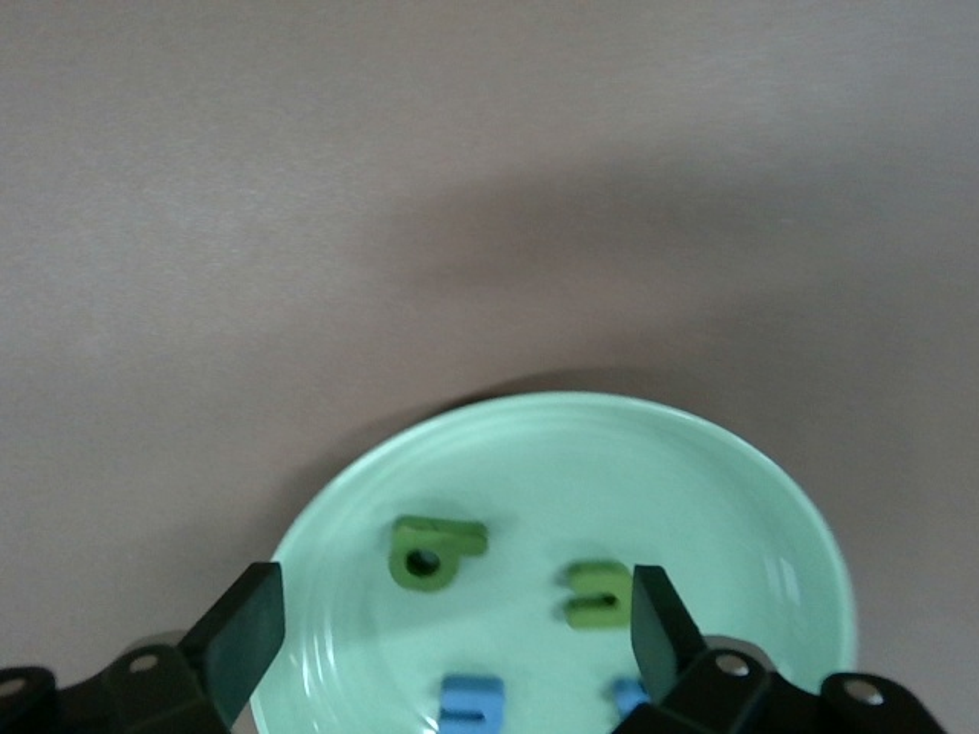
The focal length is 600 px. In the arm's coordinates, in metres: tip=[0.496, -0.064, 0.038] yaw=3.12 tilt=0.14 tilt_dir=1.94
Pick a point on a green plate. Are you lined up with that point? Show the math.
Green plate: pixel (572, 477)
Spot straight below the gripper: (457, 539)
Error right in the picture ≈ 0.040 m
Error up in the picture ≈ 0.017 m
Picture right, in the arm's axes = (cos(yaw), sin(yaw)) = (cos(3.12), sin(3.12)) = (-1.000, 0.022)
Picture up, in the arm's axes = (-sin(yaw), cos(yaw)) = (-0.022, -1.000)
Move = error right · picture right + error up · picture up = 0.040 · (-1.000, 0.022) + 0.017 · (-0.022, -1.000) = (-0.040, -0.016) m
New position = tip + move = (0.496, -0.064) + (-0.040, -0.016) = (0.456, -0.080) m
Length of the move = √((-0.040)² + (-0.016)²) = 0.043 m
Lined up (within 0.02 m)? 0.043 ≥ 0.02, so no
